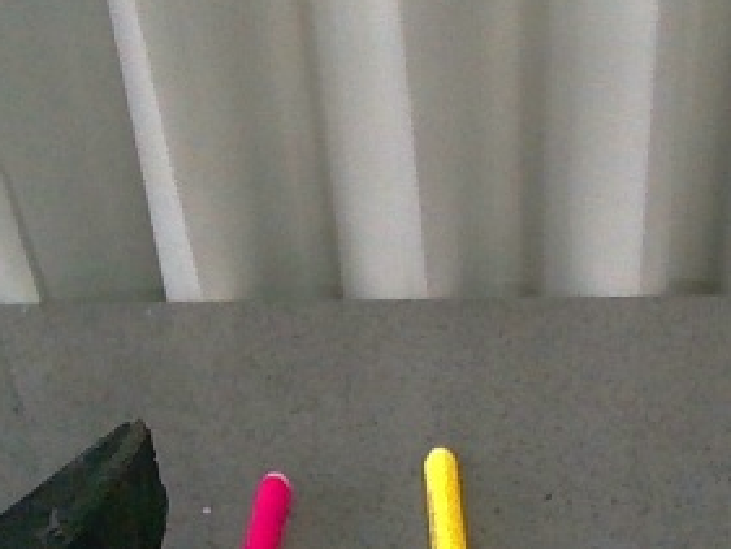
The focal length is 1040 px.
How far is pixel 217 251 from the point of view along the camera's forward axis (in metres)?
0.674

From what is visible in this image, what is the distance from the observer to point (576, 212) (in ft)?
2.103

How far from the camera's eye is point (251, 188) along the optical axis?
678mm

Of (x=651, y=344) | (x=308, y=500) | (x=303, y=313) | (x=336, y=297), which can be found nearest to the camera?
(x=308, y=500)

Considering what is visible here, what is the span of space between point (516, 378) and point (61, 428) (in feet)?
0.821

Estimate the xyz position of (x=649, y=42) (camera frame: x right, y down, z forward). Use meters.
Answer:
(0.154, -0.126, 0.546)

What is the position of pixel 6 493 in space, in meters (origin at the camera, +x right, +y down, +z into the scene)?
(-0.177, 0.109, 0.545)

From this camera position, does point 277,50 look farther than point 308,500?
Yes

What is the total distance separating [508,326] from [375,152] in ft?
0.437

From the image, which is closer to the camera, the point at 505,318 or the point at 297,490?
the point at 297,490

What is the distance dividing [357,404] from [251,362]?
79mm

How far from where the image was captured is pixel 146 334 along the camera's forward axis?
657 millimetres

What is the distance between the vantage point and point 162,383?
2.012 ft

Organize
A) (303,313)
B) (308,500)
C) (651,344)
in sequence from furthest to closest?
(303,313) → (651,344) → (308,500)

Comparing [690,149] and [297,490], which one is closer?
[297,490]

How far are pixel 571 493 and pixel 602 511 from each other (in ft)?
0.061

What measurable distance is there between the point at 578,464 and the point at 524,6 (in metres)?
0.273

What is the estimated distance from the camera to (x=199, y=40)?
603mm

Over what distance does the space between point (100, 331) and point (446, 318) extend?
0.214m

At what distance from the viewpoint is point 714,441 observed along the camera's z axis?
0.523 metres

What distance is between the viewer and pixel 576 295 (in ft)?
2.152

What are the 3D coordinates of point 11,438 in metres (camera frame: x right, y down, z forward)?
(-0.187, 0.087, 0.582)

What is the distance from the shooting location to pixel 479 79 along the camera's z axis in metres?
0.629
